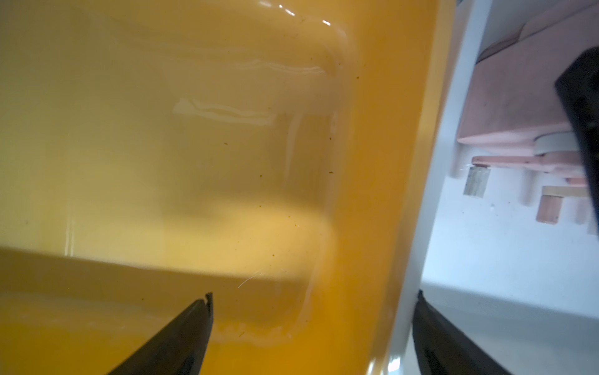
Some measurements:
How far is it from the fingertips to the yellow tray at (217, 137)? 11 cm
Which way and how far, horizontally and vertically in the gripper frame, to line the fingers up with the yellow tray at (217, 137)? left: 6 cm and up: 6 cm
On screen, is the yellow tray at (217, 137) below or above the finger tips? above
